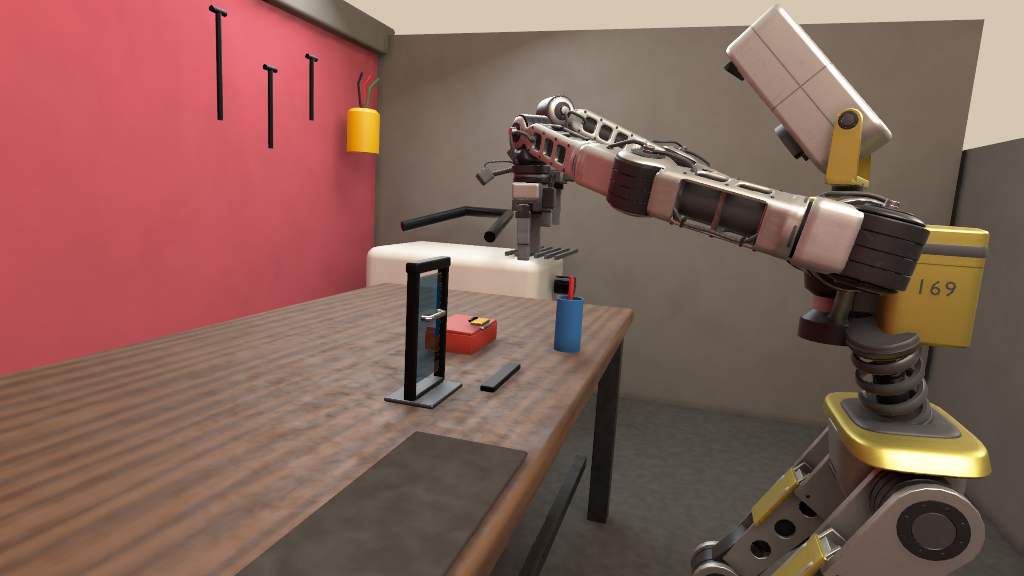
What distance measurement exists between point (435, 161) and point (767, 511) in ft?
9.97

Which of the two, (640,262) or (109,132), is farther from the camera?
(640,262)

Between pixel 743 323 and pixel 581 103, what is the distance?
5.059ft

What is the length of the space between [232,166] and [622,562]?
7.517ft

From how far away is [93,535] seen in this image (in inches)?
24.11

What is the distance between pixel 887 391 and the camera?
2.774 feet

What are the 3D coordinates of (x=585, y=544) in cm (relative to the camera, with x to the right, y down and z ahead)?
(24.9, 87.0, 200.4)

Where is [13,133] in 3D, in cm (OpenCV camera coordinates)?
(-152.6, -47.3, 180.8)

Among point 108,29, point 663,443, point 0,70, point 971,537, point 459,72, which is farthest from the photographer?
point 459,72

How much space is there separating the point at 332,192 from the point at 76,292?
5.097 ft

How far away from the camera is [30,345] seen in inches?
75.44

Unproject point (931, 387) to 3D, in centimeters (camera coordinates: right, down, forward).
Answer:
(213.0, 50.5, 300.0)

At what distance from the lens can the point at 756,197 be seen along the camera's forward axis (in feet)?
2.36

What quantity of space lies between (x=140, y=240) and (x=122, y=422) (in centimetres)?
164.3

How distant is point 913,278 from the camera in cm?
80.6

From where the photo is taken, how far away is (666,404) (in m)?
3.46

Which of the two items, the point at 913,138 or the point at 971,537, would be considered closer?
the point at 971,537

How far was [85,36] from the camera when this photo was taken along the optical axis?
1.99 metres

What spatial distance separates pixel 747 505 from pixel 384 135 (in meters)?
2.92

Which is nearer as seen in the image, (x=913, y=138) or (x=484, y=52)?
(x=913, y=138)

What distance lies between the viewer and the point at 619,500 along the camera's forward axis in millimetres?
2312

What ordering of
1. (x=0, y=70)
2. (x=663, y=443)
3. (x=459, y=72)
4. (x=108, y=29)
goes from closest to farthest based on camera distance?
(x=0, y=70)
(x=108, y=29)
(x=663, y=443)
(x=459, y=72)

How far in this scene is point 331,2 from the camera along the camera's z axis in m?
3.12
